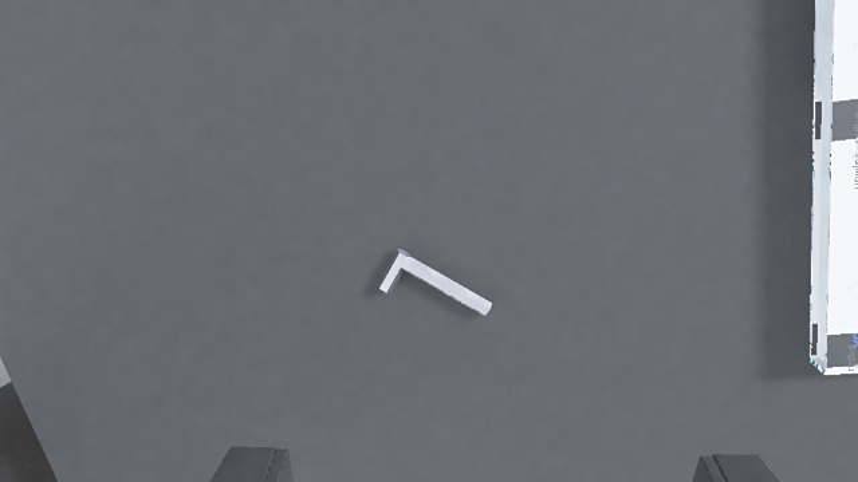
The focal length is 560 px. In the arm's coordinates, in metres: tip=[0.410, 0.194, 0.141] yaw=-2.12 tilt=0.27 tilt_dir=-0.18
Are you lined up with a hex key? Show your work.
Hex key: at (431, 279)
Spot straight below the gripper: (495, 294)
Error right in the image ≈ -0.024 m
Error up in the image ≈ 0.007 m
Image right, in the arm's axes = (cos(yaw), sin(yaw)) = (cos(-2.12), sin(-2.12)) = (-0.522, -0.853)
Image up, in the arm's axes = (-sin(yaw), cos(yaw)) = (0.853, -0.522)
Move = error right × image right + error up × image up = -0.024 × (-0.522, -0.853) + 0.007 × (0.853, -0.522) = (0.018, 0.017) m
Target = tip + move = (0.410, 0.194) + (0.018, 0.017) = (0.428, 0.211) m
Distance to move = √(0.018² + 0.017²) = 0.025 m
Lined up (within 0.02 m)? 0.025 ≥ 0.02, so no
